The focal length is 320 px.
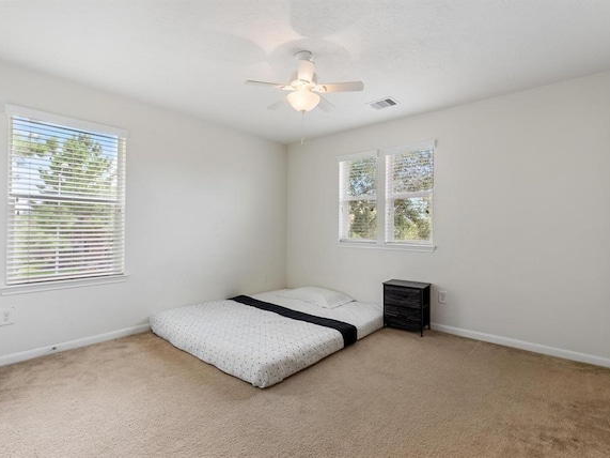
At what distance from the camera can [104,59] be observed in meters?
2.60

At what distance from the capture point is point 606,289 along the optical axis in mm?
2783

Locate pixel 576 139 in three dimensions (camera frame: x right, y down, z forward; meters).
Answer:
(2.42, -0.80, 2.91)

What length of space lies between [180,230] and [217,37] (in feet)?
7.51

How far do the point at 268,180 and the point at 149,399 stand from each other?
3.42 m

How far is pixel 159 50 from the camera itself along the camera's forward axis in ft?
8.10

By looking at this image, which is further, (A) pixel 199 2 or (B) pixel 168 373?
(B) pixel 168 373

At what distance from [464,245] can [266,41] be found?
111 inches

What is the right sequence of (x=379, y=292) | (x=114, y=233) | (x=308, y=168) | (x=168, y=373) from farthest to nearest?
(x=308, y=168) → (x=379, y=292) → (x=114, y=233) → (x=168, y=373)

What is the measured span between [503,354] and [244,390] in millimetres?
2399

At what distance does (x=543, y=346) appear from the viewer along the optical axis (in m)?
3.06

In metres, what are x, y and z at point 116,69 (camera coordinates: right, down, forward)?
(-1.62, -1.38, 2.76)

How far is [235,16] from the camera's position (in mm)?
2069

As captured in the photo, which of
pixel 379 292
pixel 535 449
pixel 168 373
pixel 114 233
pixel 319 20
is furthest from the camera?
pixel 379 292

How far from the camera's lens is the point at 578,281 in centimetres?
290

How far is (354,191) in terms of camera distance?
4497mm

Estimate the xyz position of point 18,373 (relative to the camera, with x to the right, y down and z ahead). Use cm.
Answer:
(-226, 115, 252)

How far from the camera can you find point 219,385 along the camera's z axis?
7.96 feet

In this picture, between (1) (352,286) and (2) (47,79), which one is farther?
(1) (352,286)

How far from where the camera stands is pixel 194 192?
13.2ft

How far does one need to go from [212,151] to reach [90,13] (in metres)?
2.19

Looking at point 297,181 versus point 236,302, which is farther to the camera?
point 297,181

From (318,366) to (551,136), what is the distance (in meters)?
2.99
